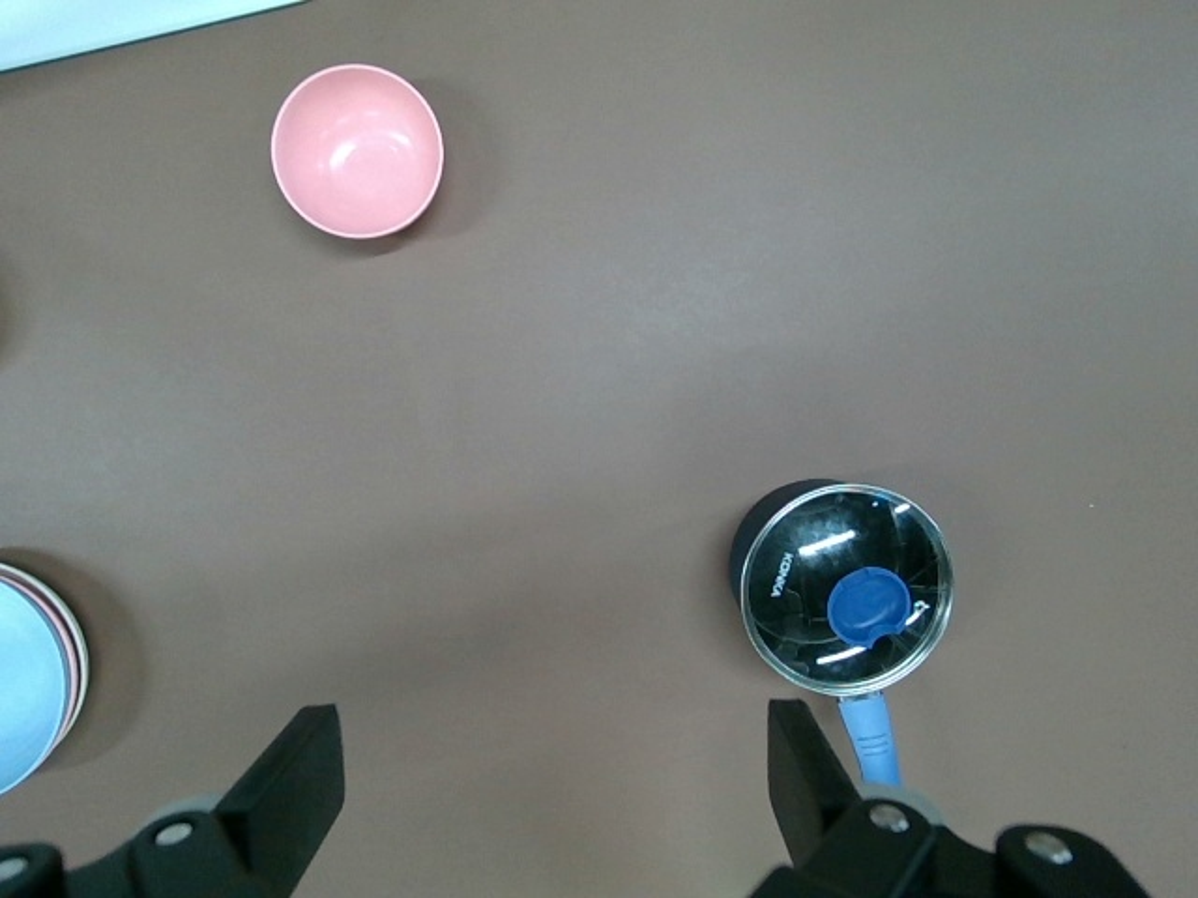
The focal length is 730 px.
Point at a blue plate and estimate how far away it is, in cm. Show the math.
Position in the image: (34, 691)
Endpoints: (34, 605), (34, 769)
Span in the image = 769 - 605 = 164 px
Physical span ≈ 13.7 cm
Distance from the camera = focal length × physical span / span in the image = 730 × 13.7 / 164 = 61.0 cm
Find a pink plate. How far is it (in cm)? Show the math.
Position in the image: (356, 141)
Endpoints: (357, 64), (357, 238)
Span in the image = 238 - 64 = 174 px
Physical span ≈ 13.4 cm
Distance from the camera = focal length × physical span / span in the image = 730 × 13.4 / 174 = 56.2 cm
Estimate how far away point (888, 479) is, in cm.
64.5
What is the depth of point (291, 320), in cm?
62.9
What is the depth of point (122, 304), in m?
0.627
